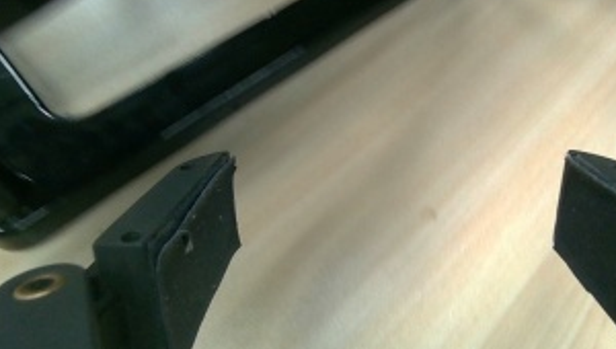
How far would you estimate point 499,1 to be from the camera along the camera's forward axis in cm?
22.4

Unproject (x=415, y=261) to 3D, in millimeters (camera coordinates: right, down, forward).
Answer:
(39, 31, 159)

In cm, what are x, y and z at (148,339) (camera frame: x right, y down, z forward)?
(-2.3, 2.4, 7.0)

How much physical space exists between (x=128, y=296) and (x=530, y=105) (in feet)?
0.602

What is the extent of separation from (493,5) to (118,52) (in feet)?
0.615

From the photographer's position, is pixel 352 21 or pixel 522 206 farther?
pixel 352 21

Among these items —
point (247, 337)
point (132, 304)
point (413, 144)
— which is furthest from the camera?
point (413, 144)

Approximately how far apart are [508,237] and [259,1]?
16.0 cm

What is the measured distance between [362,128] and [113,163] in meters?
0.095

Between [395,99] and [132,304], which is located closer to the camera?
[132,304]

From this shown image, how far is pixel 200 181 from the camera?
3.52 inches

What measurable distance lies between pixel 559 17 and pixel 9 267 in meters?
0.266

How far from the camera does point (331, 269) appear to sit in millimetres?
158

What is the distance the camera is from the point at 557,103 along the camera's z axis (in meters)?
0.192

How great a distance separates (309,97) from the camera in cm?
19.4

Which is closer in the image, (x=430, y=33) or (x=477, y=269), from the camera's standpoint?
(x=477, y=269)

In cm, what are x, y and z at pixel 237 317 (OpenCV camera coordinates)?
(-2.3, 4.7, 15.1)

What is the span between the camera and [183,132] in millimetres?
175

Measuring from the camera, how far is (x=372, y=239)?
0.535 ft

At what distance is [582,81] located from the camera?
7.81 inches

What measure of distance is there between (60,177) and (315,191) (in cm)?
8.9

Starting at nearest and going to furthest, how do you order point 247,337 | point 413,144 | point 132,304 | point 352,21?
point 132,304, point 247,337, point 413,144, point 352,21

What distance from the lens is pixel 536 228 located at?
164 mm
